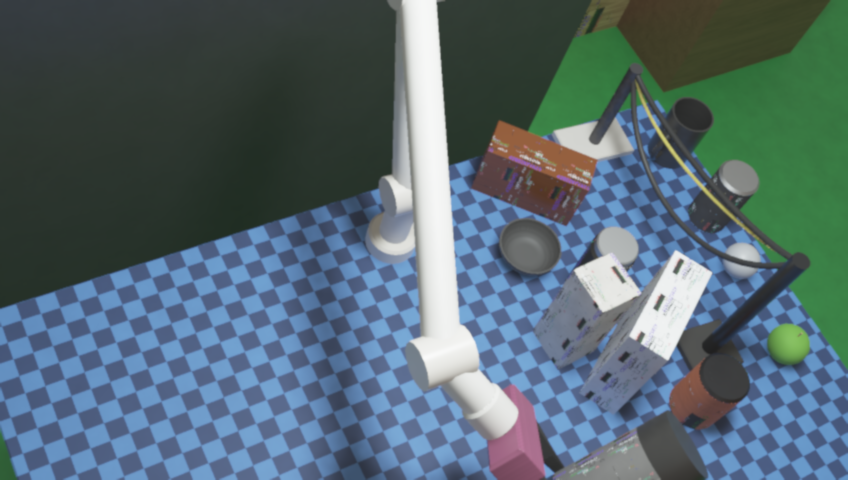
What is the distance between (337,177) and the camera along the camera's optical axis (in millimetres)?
1982

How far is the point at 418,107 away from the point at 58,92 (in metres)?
0.564

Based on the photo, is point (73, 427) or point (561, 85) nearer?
point (73, 427)

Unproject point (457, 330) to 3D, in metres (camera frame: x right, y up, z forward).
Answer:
(0.036, -0.098, 1.107)

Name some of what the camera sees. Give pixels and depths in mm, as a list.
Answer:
- mug (692, 119): 1680 mm

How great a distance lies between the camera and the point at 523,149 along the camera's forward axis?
4.988 feet

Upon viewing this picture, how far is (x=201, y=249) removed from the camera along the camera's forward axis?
1.443 m

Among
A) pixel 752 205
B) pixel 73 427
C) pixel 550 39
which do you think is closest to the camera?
pixel 73 427

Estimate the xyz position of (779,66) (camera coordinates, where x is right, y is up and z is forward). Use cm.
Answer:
(113.5, 55.4, 324.7)

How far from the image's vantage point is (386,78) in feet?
5.790

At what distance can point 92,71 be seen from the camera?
1400 millimetres

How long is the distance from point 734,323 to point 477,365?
50.2cm

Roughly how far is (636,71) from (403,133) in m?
0.420

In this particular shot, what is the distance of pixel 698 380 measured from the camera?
138.5 cm

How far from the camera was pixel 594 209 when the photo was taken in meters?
1.623

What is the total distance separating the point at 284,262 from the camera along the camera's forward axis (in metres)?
1.460

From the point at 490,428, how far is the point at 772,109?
7.661ft

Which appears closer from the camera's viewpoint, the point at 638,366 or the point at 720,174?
the point at 638,366
